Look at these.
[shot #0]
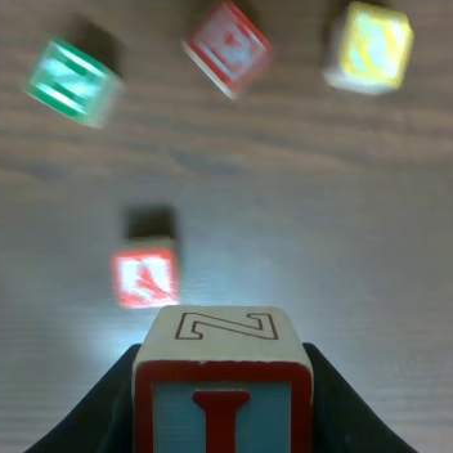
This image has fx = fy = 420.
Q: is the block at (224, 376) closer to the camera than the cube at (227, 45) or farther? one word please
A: closer
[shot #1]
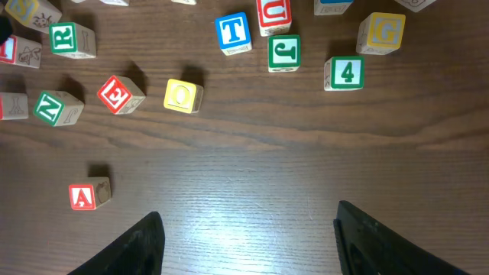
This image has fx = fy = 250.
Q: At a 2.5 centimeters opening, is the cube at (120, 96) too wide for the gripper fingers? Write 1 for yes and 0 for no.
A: 1
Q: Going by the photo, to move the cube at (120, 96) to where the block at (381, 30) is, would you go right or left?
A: right
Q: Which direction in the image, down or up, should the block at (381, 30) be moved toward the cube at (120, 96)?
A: down
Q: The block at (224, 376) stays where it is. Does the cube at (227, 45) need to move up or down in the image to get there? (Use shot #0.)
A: down
